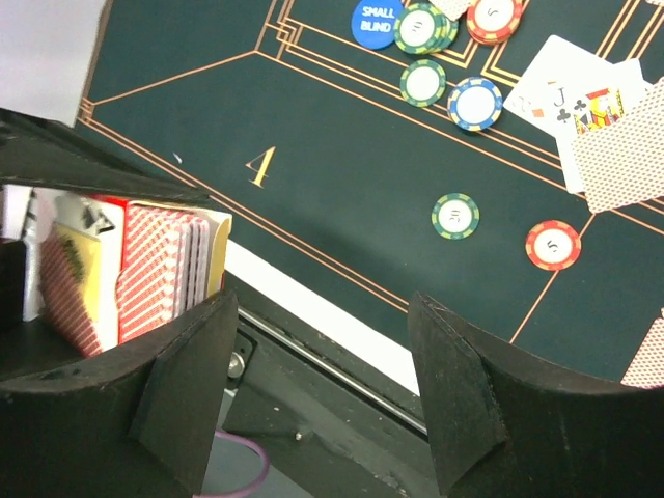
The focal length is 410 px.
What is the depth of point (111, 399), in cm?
6.2
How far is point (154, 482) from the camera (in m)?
0.080
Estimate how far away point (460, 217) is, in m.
0.351
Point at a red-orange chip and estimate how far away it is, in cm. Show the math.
Position in the image: (552, 241)
Edge pixels: (534, 226), (571, 264)
Size in the image = √((571 - 534)² + (264 - 226)²) = 53 px
Actual size ≈ 4.1 cm
Distance from the camera = focal length × actual size / size in the image = 410 × 4.1 / 53 = 31.7 cm
